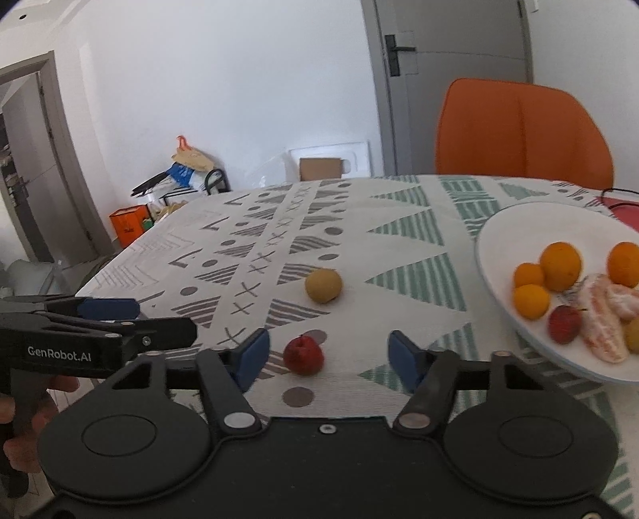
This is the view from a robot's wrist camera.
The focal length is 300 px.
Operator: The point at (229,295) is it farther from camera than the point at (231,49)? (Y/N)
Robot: N
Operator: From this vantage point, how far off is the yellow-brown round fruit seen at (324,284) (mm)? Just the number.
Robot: 217
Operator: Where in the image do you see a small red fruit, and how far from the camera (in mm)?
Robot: (303,354), 168 millimetres
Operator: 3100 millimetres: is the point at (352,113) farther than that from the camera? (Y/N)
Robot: N
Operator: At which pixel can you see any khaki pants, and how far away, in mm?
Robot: no khaki pants visible
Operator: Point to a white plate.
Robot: (499,223)
